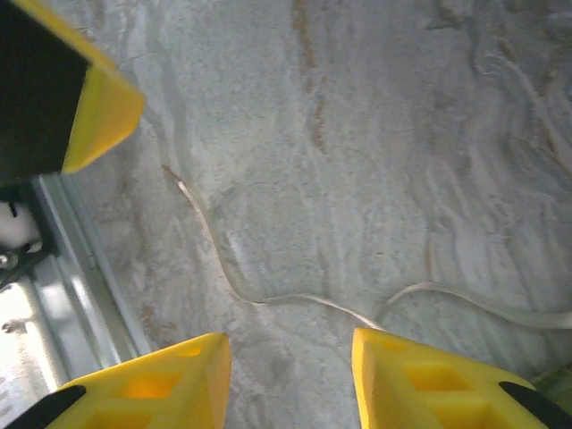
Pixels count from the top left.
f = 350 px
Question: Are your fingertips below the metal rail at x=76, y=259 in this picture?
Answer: yes

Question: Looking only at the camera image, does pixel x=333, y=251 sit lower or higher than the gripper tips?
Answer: higher

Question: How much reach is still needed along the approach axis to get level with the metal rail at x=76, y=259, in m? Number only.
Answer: 0.147

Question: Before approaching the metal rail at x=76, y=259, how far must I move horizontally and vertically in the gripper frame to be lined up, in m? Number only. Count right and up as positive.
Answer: -0.155, -0.066

